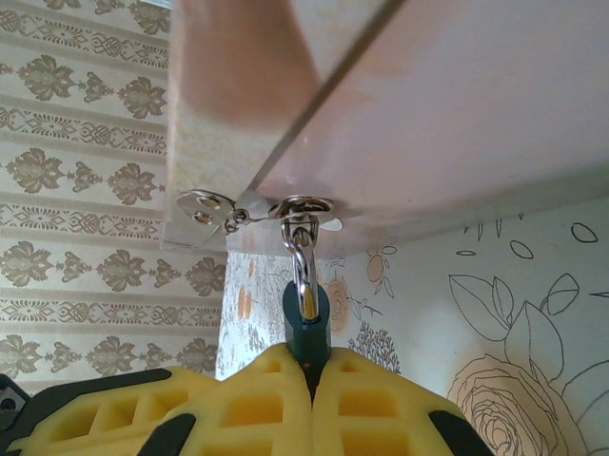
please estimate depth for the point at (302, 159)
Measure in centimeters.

6.6 cm.

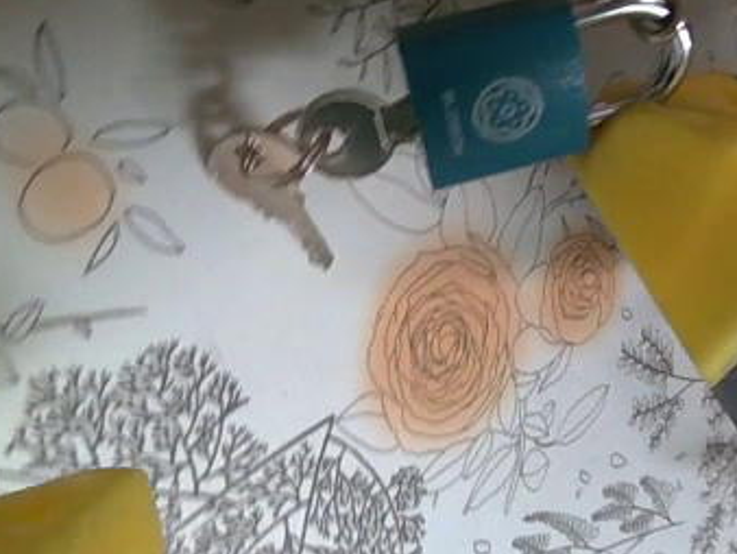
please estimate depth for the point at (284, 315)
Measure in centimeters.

14.8 cm.

